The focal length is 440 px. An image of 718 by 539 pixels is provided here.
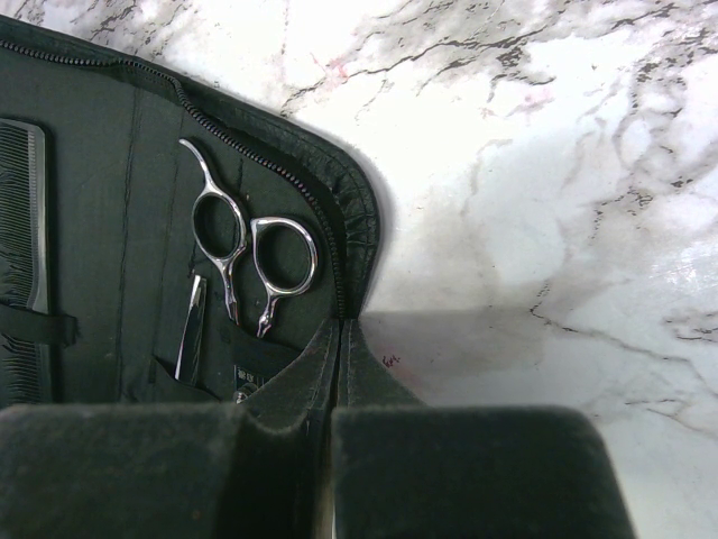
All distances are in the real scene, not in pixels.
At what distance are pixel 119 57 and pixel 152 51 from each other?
0.038 ft

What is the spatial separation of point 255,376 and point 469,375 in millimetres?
82

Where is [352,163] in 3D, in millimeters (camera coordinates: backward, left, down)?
(-134, 3, -33)

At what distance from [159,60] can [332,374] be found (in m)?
0.139

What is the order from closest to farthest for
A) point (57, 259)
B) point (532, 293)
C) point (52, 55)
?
point (532, 293), point (52, 55), point (57, 259)

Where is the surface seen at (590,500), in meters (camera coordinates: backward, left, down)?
(-0.029, -0.015, 0.015)

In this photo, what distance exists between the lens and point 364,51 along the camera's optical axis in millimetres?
125

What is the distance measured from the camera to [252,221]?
0.153 m

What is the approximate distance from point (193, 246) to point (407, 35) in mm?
108

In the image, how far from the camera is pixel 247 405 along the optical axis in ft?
0.259

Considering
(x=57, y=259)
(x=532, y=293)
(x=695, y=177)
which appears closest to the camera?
(x=695, y=177)

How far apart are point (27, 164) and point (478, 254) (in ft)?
0.611

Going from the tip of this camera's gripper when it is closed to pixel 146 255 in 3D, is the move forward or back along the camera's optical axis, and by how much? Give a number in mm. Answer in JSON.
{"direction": "forward", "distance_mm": 33}

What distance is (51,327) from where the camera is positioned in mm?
205

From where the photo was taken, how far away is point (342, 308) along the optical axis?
14.5 centimetres

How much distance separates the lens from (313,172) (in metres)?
0.140

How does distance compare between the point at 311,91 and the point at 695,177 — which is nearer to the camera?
the point at 695,177

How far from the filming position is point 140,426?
0.109 feet

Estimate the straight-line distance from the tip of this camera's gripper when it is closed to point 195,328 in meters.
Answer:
0.070

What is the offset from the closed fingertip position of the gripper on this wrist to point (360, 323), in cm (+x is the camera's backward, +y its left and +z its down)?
(0.0, -0.6, -0.2)

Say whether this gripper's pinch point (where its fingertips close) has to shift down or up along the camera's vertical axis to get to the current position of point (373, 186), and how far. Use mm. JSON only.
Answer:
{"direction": "up", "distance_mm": 46}

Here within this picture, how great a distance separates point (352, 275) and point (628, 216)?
0.078m

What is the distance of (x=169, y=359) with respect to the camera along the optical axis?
0.640ft

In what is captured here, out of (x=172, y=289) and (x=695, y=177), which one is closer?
(x=695, y=177)

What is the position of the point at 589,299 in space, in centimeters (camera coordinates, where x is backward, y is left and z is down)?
(-11.4, -5.9, 0.7)

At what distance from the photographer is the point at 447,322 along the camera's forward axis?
135mm

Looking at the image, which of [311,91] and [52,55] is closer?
[311,91]
